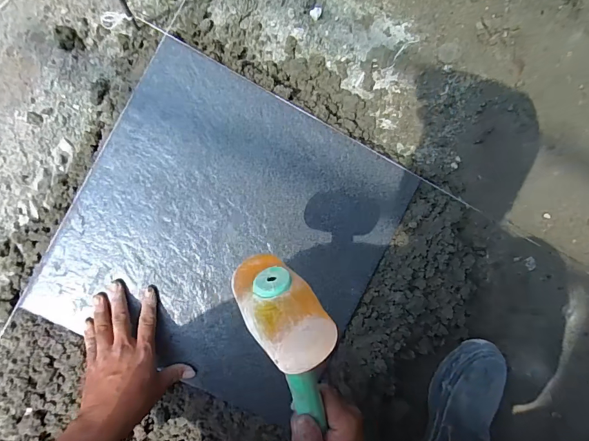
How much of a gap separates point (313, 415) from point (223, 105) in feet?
1.278

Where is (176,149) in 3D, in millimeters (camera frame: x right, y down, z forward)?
(-157, -94, 492)

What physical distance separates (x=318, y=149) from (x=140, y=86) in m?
0.249

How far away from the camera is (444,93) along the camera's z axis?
602mm

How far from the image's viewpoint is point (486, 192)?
0.604 m

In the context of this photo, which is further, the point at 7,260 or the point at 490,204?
the point at 490,204

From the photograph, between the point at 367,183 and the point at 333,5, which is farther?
the point at 333,5

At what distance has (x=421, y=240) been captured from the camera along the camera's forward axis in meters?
0.542

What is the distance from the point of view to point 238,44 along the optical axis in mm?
543

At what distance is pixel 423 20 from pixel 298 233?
0.416 meters

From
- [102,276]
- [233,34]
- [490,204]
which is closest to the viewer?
[102,276]

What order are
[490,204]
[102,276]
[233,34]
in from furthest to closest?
1. [490,204]
2. [233,34]
3. [102,276]

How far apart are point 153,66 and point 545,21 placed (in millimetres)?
647

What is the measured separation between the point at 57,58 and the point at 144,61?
0.132 meters

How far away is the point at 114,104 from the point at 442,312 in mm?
560

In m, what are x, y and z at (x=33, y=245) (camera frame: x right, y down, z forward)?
(-0.355, 0.035, 0.499)

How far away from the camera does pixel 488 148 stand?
23.73 inches

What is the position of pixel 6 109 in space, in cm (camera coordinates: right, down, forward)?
(-39.8, -15.4, 51.0)

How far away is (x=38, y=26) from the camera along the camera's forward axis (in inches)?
20.19

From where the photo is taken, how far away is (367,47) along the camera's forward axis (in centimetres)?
59.3

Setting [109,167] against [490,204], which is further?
[490,204]

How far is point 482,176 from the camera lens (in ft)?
1.982

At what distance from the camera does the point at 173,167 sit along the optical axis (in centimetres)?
49.1
